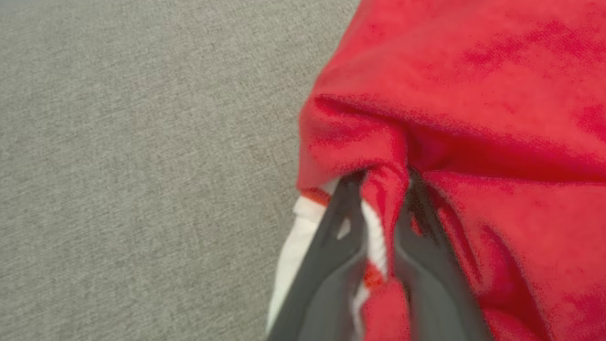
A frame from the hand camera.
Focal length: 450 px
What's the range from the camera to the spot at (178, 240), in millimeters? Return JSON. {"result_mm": 142}
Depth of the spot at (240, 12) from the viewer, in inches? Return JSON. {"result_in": 7.7}
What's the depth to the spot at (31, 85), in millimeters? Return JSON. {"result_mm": 190}
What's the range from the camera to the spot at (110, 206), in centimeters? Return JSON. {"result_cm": 15.2}
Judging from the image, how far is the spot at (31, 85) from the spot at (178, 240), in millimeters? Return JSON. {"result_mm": 101}
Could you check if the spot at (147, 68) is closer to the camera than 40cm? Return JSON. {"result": true}
